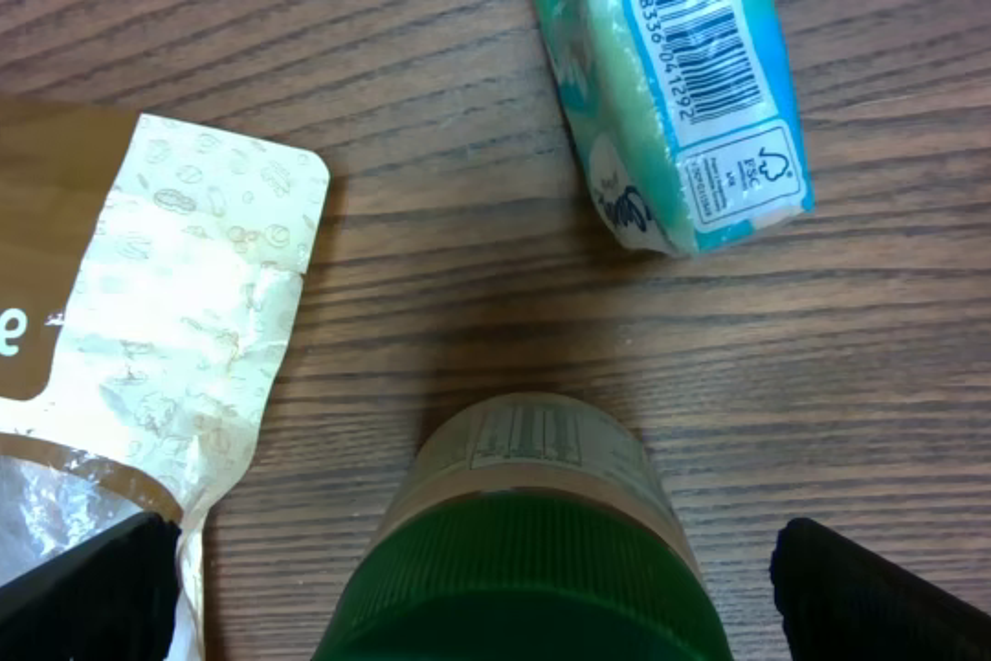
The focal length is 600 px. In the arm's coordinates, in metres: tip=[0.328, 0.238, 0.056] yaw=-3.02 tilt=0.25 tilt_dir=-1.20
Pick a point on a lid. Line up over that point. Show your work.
Lid: at (522, 575)
Spot straight below the gripper: (489, 545)
Error right in the image ≈ 0.006 m
Error up in the image ≈ 0.006 m, after correcting for the viewing angle (in raw pixels, the point is below the landing spot)
Image right, in the arm's axes = (cos(yaw), sin(yaw)) = (cos(-3.02), sin(-3.02)) = (-0.993, -0.121)
Image up, in the arm's axes = (-sin(yaw), cos(yaw)) = (0.121, -0.993)
Move = error right * image right + error up * image up = 0.006 * (-0.993, -0.121) + 0.006 * (0.121, -0.993) = (-0.005, -0.007) m
Goal = tip + move = (0.328, 0.238) + (-0.005, -0.007) = (0.323, 0.231) m
Length of the move = sqrt((-0.005)^2 + (-0.007)^2) = 0.009 m
Lined up to begin with (within 0.02 m)? 0.009 < 0.02, so yes
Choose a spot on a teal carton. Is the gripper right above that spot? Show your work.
Teal carton: at (668, 65)
Spot straight below the gripper: (489, 545)
Error right in the image ≈ 0.026 m
Error up in the image ≈ 0.074 m
Image right, in the arm's axes = (cos(yaw), sin(yaw)) = (cos(-3.02), sin(-3.02)) = (-0.993, -0.121)
Image up, in the arm's axes = (-sin(yaw), cos(yaw)) = (0.121, -0.993)
Move = error right * image right + error up * image up = 0.026 * (-0.993, -0.121) + 0.074 * (0.121, -0.993) = (-0.017, -0.077) m
Goal = tip + move = (0.328, 0.238) + (-0.017, -0.077) = (0.311, 0.161) m
Length of the move = sqrt((-0.017)^2 + (-0.077)^2) = 0.079 m
Lined up (within 0.02 m)? 0.079 >= 0.02, so no
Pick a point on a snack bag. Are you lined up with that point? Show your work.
Snack bag: at (114, 223)
Spot straight below the gripper: (489, 545)
Error right in the image ≈ -0.085 m
Error up in the image ≈ 0.050 m
Image right, in the arm's axes = (cos(yaw), sin(yaw)) = (cos(-3.02), sin(-3.02)) = (-0.993, -0.121)
Image up, in the arm's axes = (-sin(yaw), cos(yaw)) = (0.121, -0.993)
Move = error right * image right + error up * image up = -0.085 * (-0.993, -0.121) + 0.050 * (0.121, -0.993) = (0.090, -0.039) m
Goal = tip + move = (0.328, 0.238) + (0.090, -0.039) = (0.418, 0.199) m
Length of the move = sqrt(0.090^2 + (-0.039)^2) = 0.098 m
Lined up (within 0.02 m)? 0.098 >= 0.02, so no
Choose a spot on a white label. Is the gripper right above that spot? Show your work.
White label: at (742, 171)
Spot straight below the gripper: (489, 545)
Error right in the image ≈ 0.038 m
Error up in the image ≈ 0.059 m
Image right, in the arm's axes = (cos(yaw), sin(yaw)) = (cos(-3.02), sin(-3.02)) = (-0.993, -0.121)
Image up, in the arm's axes = (-sin(yaw), cos(yaw)) = (0.121, -0.993)
Move = error right * image right + error up * image up = 0.038 * (-0.993, -0.121) + 0.059 * (0.121, -0.993) = (-0.031, -0.063) m
Goal = tip + move = (0.328, 0.238) + (-0.031, -0.063) = (0.297, 0.175) m
Length of the move = sqrt((-0.031)^2 + (-0.063)^2) = 0.070 m
Lined up (within 0.02 m)? 0.070 >= 0.02, so no
